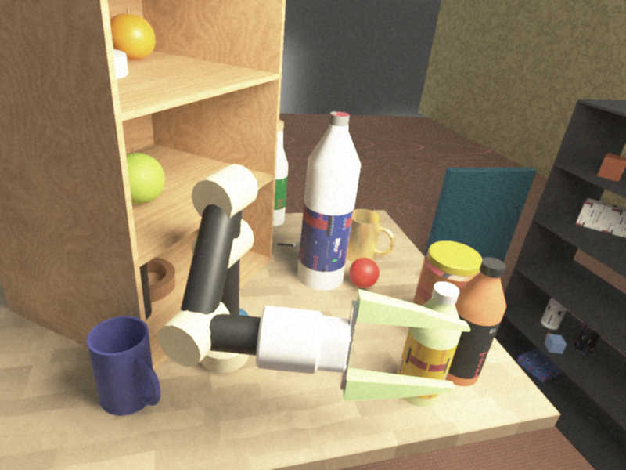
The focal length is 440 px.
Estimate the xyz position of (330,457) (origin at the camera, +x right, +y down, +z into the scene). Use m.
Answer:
(0.021, 0.264, 0.522)

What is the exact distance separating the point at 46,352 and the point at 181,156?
398 millimetres

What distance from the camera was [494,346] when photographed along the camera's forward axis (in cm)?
71.7

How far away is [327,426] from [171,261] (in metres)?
0.44

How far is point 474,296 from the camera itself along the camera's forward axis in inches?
22.72

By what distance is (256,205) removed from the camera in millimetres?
832

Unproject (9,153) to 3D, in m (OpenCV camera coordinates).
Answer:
(-0.357, -0.096, 0.519)

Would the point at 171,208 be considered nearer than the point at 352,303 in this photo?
No

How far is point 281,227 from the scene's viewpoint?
1000mm

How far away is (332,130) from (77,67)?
0.37m

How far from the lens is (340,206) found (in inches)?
28.62

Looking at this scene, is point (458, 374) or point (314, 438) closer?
point (314, 438)

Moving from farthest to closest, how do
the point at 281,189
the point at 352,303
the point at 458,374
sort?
the point at 281,189, the point at 458,374, the point at 352,303

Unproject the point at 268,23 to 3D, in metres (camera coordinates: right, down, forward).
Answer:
(-0.068, -0.325, 0.675)

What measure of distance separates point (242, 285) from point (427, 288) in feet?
1.07

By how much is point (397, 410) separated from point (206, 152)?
0.55 m

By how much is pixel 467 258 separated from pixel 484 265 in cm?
10.1

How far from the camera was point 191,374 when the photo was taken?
24.01 inches

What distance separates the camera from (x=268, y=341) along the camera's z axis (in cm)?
44.8

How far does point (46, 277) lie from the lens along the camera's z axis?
60.1 centimetres

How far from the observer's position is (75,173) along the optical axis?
486 millimetres

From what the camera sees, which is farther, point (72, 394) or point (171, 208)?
point (171, 208)

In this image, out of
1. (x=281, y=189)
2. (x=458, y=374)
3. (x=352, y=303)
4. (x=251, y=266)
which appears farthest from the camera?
(x=281, y=189)
